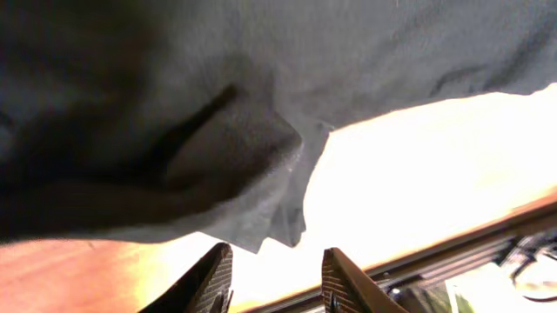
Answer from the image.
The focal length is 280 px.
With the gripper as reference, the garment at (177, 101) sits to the left.
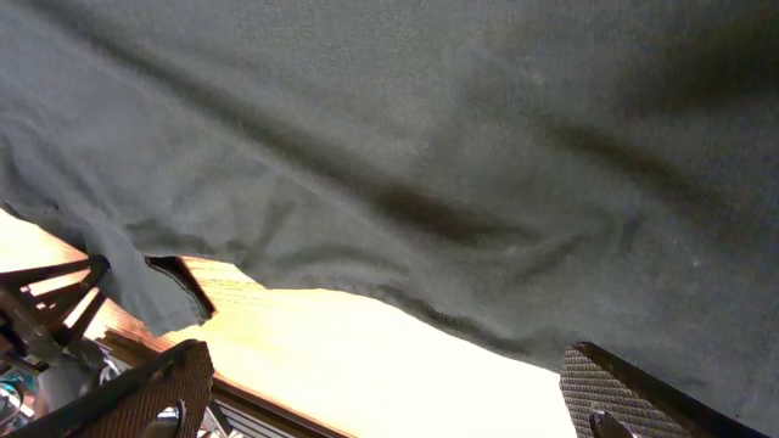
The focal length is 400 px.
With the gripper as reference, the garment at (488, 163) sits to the right.
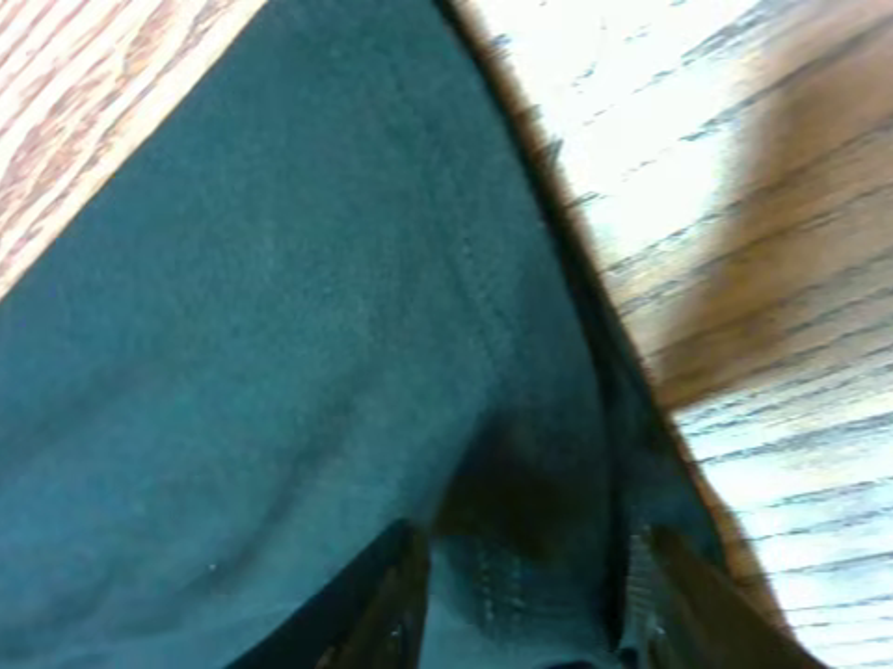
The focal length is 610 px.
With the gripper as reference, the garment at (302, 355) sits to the left.
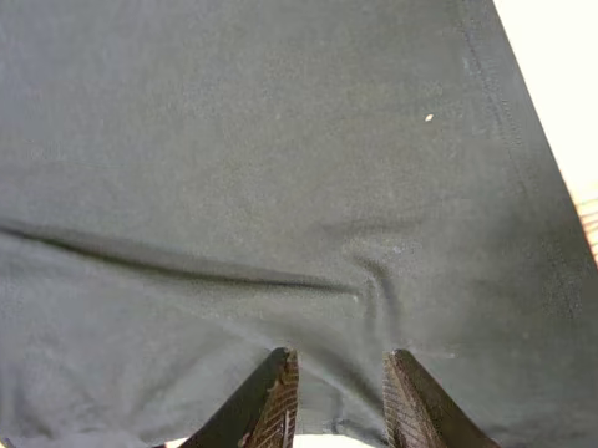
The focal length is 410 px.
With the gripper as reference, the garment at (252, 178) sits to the left.
